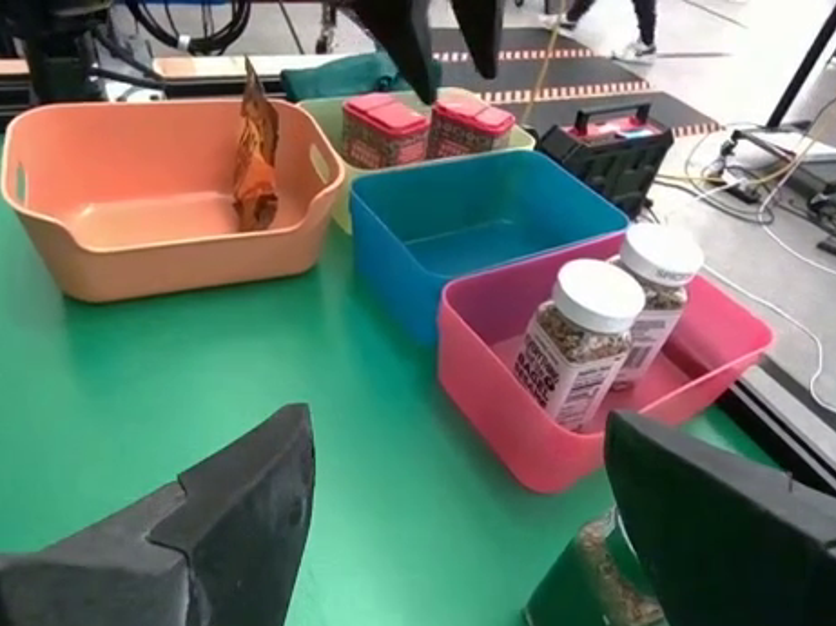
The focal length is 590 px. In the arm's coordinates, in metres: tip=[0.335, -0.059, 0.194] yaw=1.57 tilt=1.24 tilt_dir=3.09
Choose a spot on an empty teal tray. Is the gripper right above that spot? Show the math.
Empty teal tray: at (485, 229)
Where the gripper would land: below the image
Error right in the image: about 0.078 m
Error up in the image: about 0.386 m
Image right, in the arm's axes = (cos(yaw), sin(yaw)) = (cos(1.57), sin(1.57)) = (0.001, 1.000)
Image up, in the arm's axes = (-sin(yaw), cos(yaw)) = (-1.000, 0.001)
Move = error right * image right + error up * image up = 0.078 * (0.001, 1.000) + 0.386 * (-1.000, 0.001) = (-0.386, 0.078) m
Target = tip + move = (0.335, -0.059) + (-0.386, 0.078) = (-0.051, 0.019) m
Distance to move = sqrt((-0.386)^2 + 0.078^2) = 0.394 m
Lined up (within 0.02 m)? 0.394 >= 0.02, so no
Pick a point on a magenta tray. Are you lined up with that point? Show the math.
Magenta tray: at (602, 392)
Where the gripper would land: below the image
Error right in the image: about 0.119 m
Error up in the image: about 0.163 m
Image right, in the arm's axes = (cos(yaw), sin(yaw)) = (cos(1.57), sin(1.57)) = (0.001, 1.000)
Image up, in the arm's axes = (-sin(yaw), cos(yaw)) = (-1.000, 0.001)
Move = error right * image right + error up * image up = 0.119 * (0.001, 1.000) + 0.163 * (-1.000, 0.001) = (-0.163, 0.119) m
Target = tip + move = (0.335, -0.059) + (-0.163, 0.119) = (0.172, 0.060) m
Distance to move = sqrt((-0.163)^2 + 0.119^2) = 0.202 m
Lined up (within 0.02 m)? 0.202 >= 0.02, so no
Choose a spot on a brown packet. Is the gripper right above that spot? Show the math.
Brown packet: at (258, 164)
Where the gripper would land: below the image
Error right in the image: about -0.103 m
Error up in the image: about 0.313 m
Image right, in the arm's axes = (cos(yaw), sin(yaw)) = (cos(1.57), sin(1.57)) = (0.001, 1.000)
Image up, in the arm's axes = (-sin(yaw), cos(yaw)) = (-1.000, 0.001)
Move = error right * image right + error up * image up = -0.103 * (0.001, 1.000) + 0.313 * (-1.000, 0.001) = (-0.313, -0.103) m
Target = tip + move = (0.335, -0.059) + (-0.313, -0.103) = (0.022, -0.162) m
Distance to move = sqrt((-0.313)^2 + (-0.103)^2) = 0.330 m
Lined up (within 0.02 m)? 0.330 >= 0.02, so no
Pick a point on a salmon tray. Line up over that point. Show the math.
Salmon tray: at (149, 200)
Where the gripper would land: below the image
Error right in the image: about -0.201 m
Error up in the image: about 0.357 m
Image right, in the arm's axes = (cos(yaw), sin(yaw)) = (cos(1.57), sin(1.57)) = (0.001, 1.000)
Image up, in the arm's axes = (-sin(yaw), cos(yaw)) = (-1.000, 0.001)
Move = error right * image right + error up * image up = -0.201 * (0.001, 1.000) + 0.357 * (-1.000, 0.001) = (-0.357, -0.201) m
Target = tip + move = (0.335, -0.059) + (-0.357, -0.201) = (-0.022, -0.260) m
Distance to move = sqrt((-0.357)^2 + (-0.201)^2) = 0.410 m
Lined up before moving (within 0.02 m)? 0.410 >= 0.02, so no
